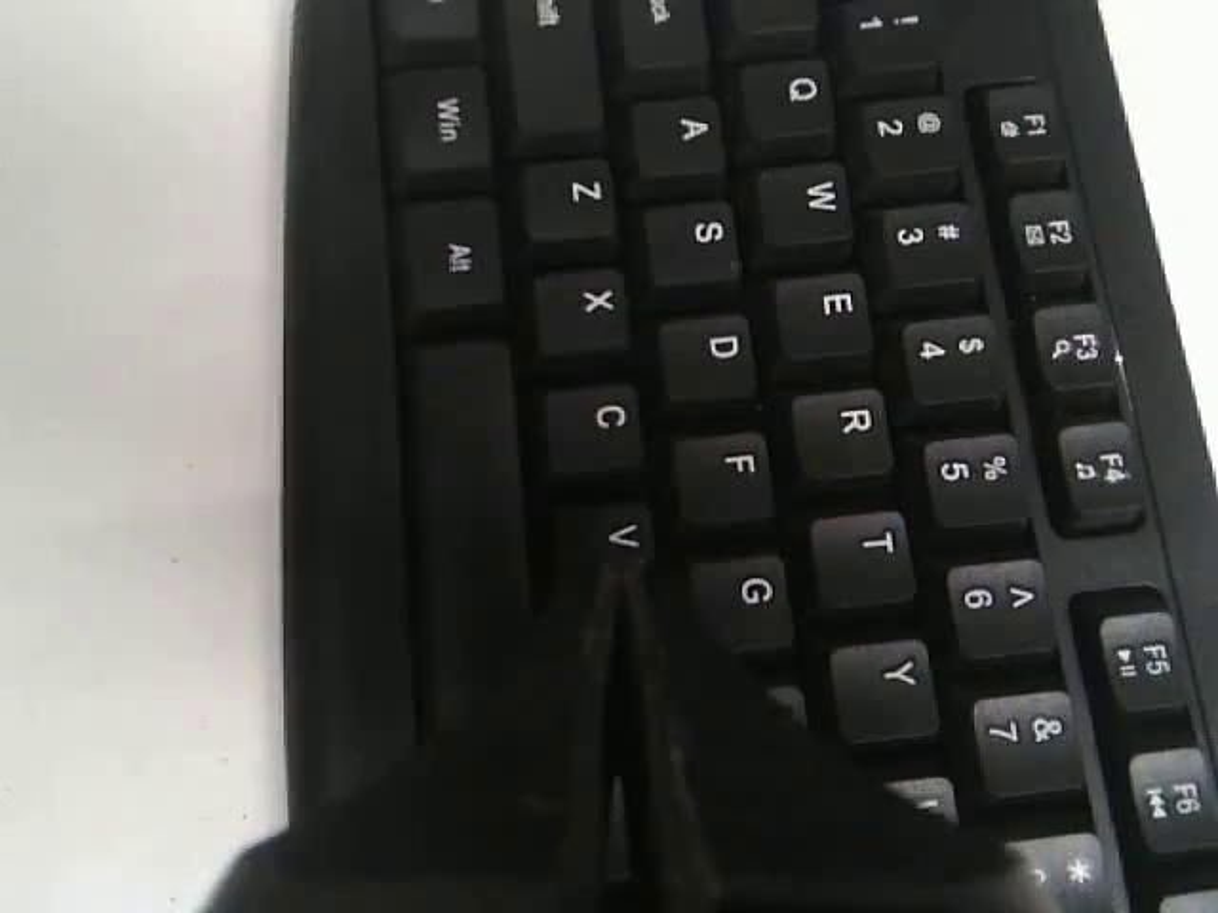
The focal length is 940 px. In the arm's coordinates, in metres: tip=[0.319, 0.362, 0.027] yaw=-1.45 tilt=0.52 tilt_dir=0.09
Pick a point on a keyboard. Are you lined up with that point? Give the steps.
Keyboard: pixel (764, 345)
Going straight down, the gripper lands at: (614, 669)
Gap right in the picture ~ 0.023 m
Gap up in the picture ~ 0.051 m
Picture right, in the arm's axes = (cos(yaw), sin(yaw)) = (cos(-1.45), sin(-1.45)) = (0.121, -0.993)
Picture up, in the arm's axes = (-sin(yaw), cos(yaw)) = (0.993, 0.121)
Move = gap right * picture right + gap up * picture up = 0.023 * (0.121, -0.993) + 0.051 * (0.993, 0.121) = (0.053, -0.017) m
Goal = tip + move = (0.319, 0.362) + (0.053, -0.017) = (0.372, 0.345) m
Distance to move = sqrt(0.053**2 + (-0.017)**2) = 0.056 m
Lined up (within 0.02 m)? 0.056 >= 0.02, so no
